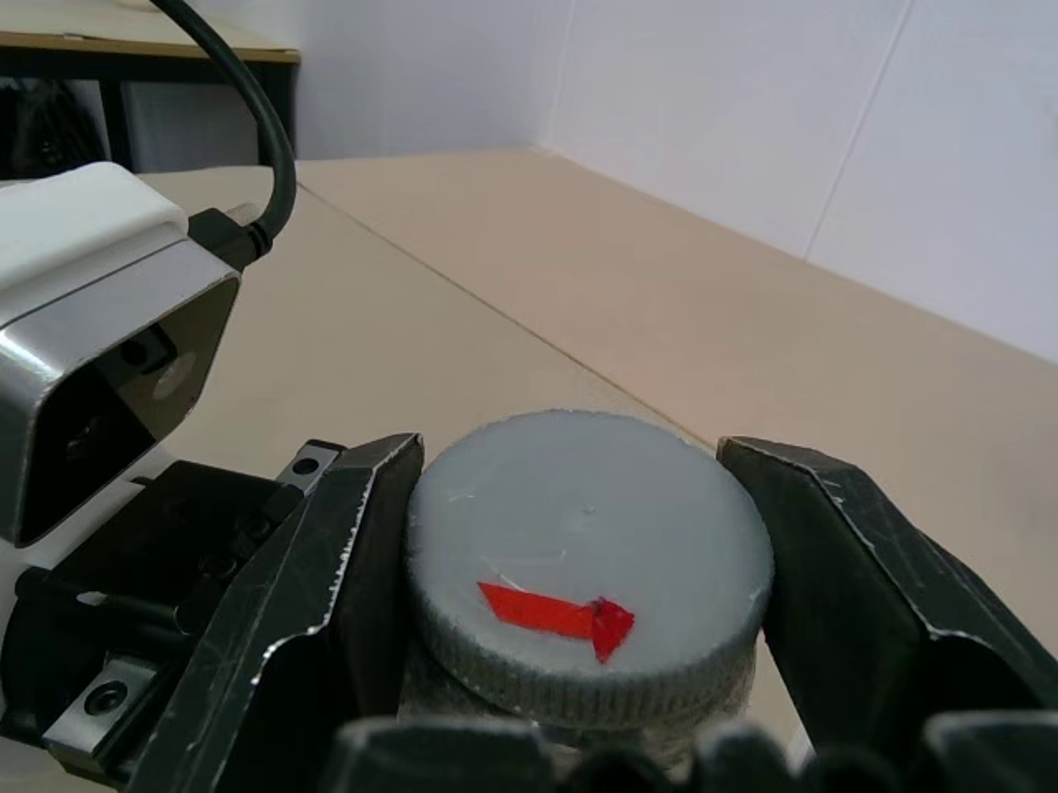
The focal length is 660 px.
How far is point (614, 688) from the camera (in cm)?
6.4
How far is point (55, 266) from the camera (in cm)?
9.0
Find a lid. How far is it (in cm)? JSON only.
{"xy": [586, 554], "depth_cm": 7.6}
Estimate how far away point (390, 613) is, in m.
0.07
